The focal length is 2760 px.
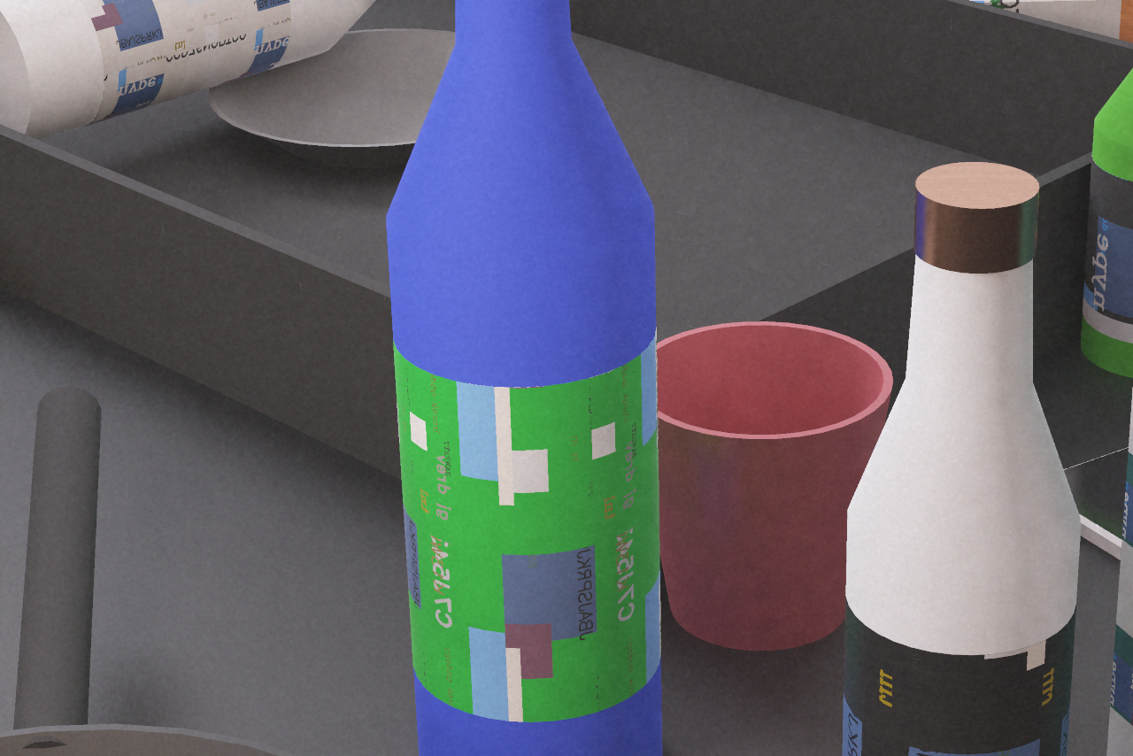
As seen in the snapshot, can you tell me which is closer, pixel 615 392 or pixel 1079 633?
pixel 615 392

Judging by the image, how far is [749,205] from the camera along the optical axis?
1.252m

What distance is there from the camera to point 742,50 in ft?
4.546

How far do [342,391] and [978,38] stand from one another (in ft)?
1.295

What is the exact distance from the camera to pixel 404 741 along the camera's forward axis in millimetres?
876

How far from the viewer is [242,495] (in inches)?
40.36

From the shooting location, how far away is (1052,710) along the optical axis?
0.717 metres

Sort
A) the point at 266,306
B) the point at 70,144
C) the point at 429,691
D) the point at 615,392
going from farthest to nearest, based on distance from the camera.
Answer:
the point at 70,144 → the point at 266,306 → the point at 429,691 → the point at 615,392

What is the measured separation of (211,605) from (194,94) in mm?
505

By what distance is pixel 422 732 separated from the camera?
842mm

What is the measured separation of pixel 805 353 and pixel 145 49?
44.9cm

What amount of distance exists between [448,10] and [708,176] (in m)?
0.282

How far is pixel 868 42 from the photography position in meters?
1.323

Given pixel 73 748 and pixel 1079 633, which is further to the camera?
pixel 1079 633

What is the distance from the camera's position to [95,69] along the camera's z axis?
1.250 metres

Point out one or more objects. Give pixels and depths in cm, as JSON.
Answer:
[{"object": "cup", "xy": [762, 491], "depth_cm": 88.0}]

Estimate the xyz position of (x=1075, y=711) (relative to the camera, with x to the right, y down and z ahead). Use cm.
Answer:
(16.2, 10.6, 88.1)

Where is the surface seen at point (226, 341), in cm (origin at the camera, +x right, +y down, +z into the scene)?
(-13.4, -1.4, 108.7)
